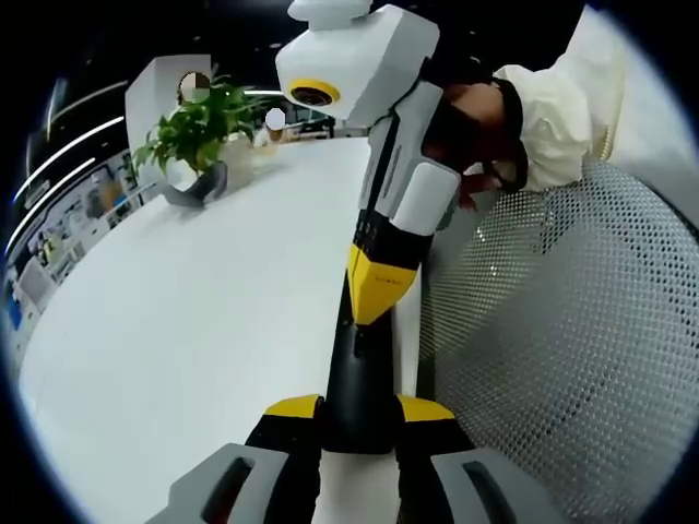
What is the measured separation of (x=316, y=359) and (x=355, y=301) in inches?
2.17

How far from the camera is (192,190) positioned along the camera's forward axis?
415mm

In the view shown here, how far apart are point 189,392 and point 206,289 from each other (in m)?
0.117

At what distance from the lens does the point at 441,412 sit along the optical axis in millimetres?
82

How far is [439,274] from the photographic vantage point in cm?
19.9

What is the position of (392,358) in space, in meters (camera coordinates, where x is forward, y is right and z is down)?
(0.136, 0.019, 0.049)

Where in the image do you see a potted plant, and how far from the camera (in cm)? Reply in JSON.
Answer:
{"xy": [197, 137], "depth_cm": 36.0}

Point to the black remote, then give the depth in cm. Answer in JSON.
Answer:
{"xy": [356, 377], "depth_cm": 11.7}

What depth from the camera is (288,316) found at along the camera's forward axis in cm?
17.7

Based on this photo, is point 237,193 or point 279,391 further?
point 237,193

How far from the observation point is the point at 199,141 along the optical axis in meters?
0.371

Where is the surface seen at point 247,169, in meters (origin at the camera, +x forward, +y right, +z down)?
(0.507, -0.301, -0.291)

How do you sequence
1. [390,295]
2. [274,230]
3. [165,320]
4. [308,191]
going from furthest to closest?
[308,191], [274,230], [165,320], [390,295]

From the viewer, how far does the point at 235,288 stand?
0.204 meters

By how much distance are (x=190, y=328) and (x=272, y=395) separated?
11.0 centimetres

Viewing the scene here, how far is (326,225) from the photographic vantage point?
29.1 cm

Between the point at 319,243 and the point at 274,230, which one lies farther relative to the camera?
the point at 274,230

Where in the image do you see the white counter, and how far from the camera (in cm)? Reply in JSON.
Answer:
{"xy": [197, 317], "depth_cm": 17.5}

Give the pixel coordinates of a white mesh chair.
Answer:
[556, 350]

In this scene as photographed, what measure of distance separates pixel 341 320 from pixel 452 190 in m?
0.104

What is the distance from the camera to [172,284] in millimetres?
213
